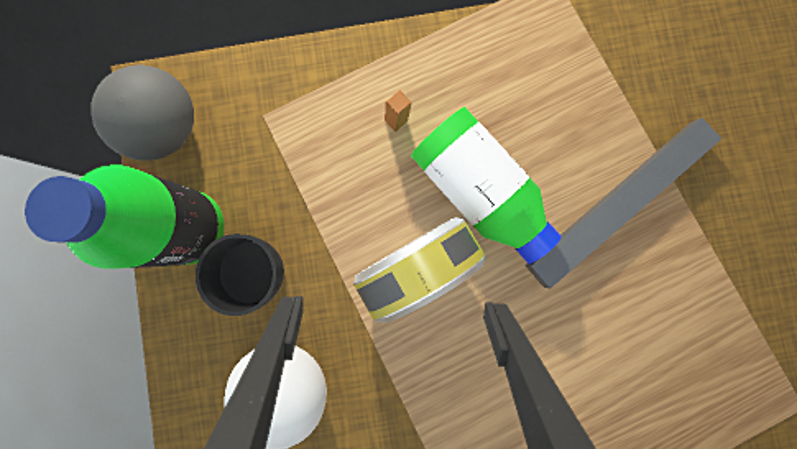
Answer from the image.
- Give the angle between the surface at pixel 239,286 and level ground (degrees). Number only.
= 0
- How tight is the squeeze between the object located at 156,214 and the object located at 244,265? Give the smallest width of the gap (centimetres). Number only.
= 0.5
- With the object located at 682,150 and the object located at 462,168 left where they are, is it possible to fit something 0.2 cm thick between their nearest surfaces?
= Yep.
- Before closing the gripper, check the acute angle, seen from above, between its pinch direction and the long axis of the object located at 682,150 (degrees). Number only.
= 42
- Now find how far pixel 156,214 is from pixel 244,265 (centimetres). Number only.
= 11.6
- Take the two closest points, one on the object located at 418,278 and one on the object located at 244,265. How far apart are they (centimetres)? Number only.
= 5.2
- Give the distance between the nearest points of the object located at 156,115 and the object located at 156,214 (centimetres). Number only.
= 2.0
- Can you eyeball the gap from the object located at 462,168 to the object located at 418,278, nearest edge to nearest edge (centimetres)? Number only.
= 0.7
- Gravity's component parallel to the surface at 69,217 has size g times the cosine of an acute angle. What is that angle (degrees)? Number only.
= 90
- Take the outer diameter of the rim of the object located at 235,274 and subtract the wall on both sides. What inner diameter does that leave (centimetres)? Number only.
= 4.9
